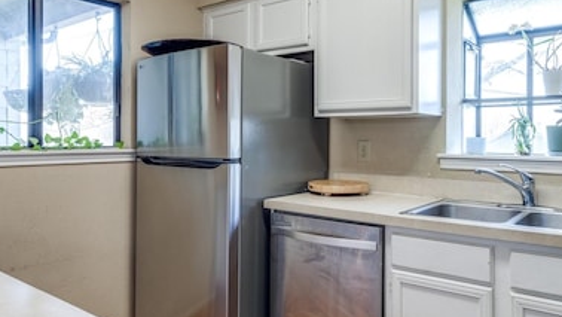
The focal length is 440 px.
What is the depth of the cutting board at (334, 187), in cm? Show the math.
Edge pixels: (307, 188), (370, 188)
True size ≈ 33.8 cm
Apparent size = 370 - 307 = 63 px
Distance from the camera = focal length · true size / apparent size = 440 · 33.8 / 63 = 236.1 cm
